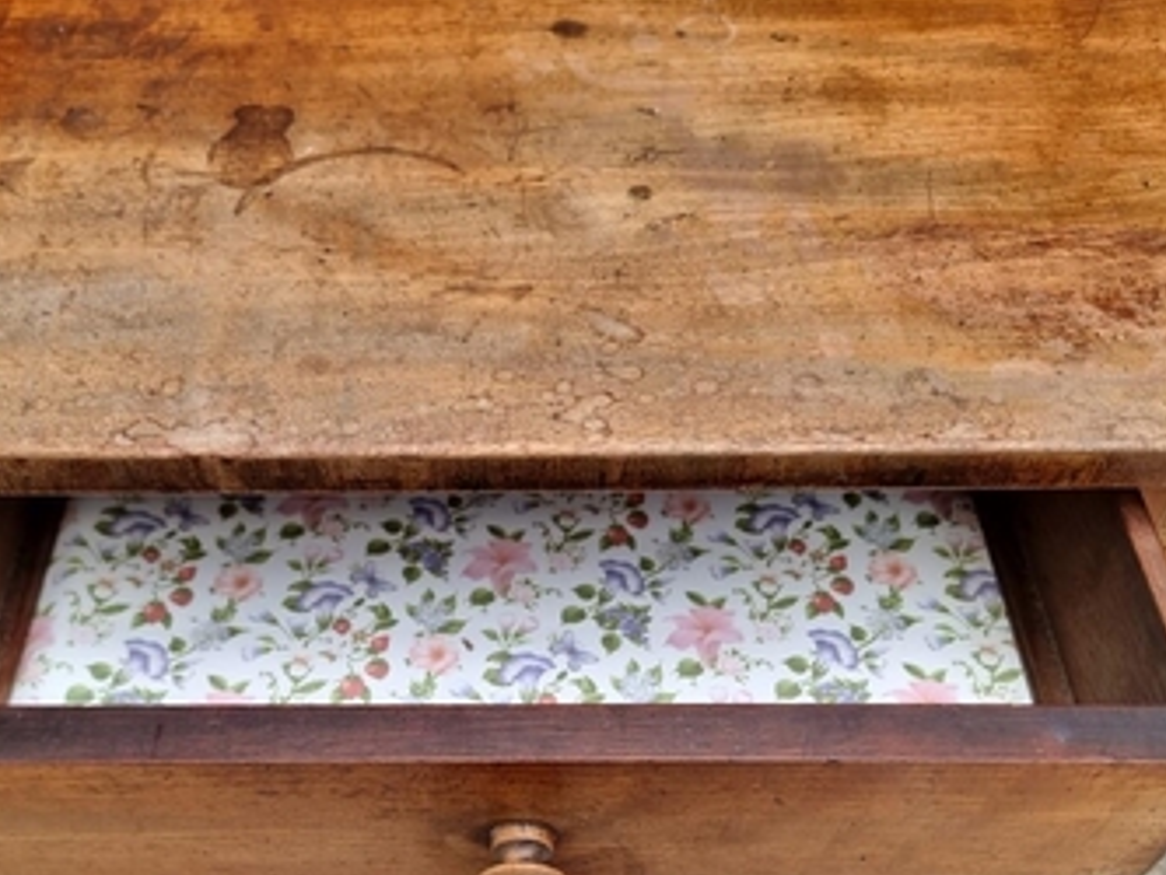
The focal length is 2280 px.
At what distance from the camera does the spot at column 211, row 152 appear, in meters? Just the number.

0.877

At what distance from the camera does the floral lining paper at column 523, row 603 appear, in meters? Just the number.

0.937

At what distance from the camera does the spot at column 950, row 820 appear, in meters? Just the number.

0.813

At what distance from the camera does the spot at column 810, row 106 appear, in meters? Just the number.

0.889

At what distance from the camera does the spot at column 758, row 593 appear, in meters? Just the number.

0.939

